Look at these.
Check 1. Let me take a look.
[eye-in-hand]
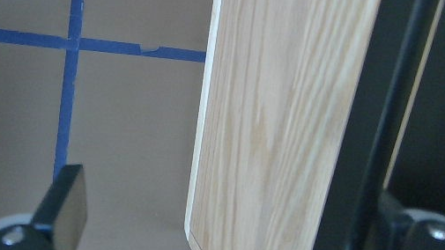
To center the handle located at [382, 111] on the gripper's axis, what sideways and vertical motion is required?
right 41 millimetres and up 40 millimetres
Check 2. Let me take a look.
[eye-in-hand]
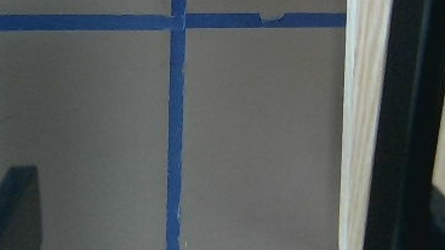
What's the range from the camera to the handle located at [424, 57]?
104 millimetres
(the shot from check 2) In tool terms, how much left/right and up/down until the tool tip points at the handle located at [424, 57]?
right 37 millimetres and up 46 millimetres
